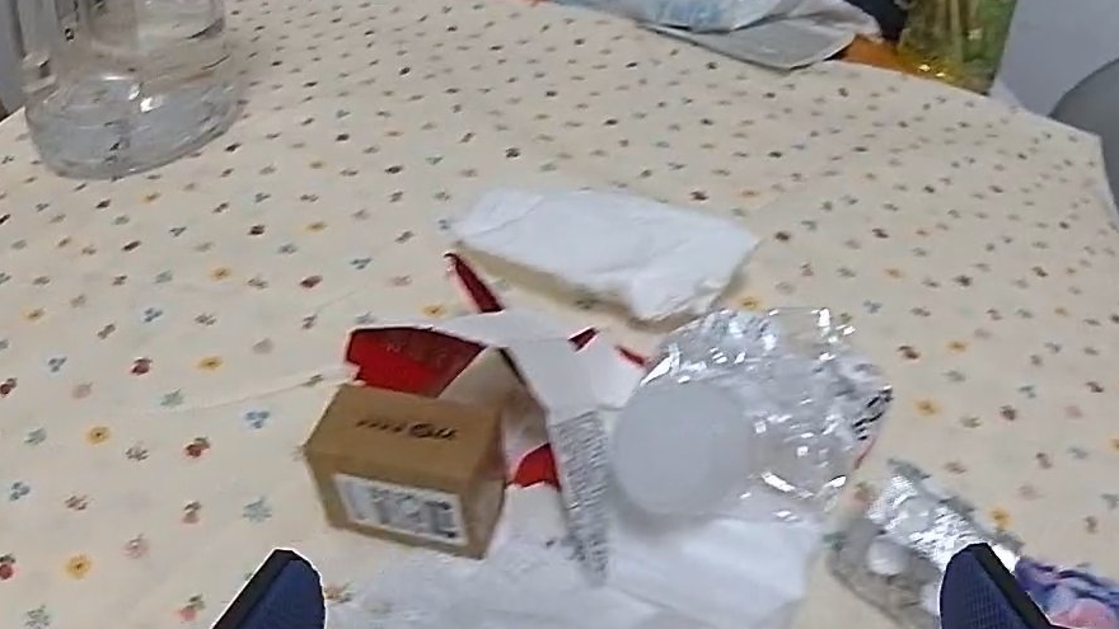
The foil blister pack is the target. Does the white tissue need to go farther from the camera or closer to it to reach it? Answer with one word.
closer

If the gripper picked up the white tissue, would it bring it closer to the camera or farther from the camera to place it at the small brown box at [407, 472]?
closer

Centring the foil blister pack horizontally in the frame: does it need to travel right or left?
left

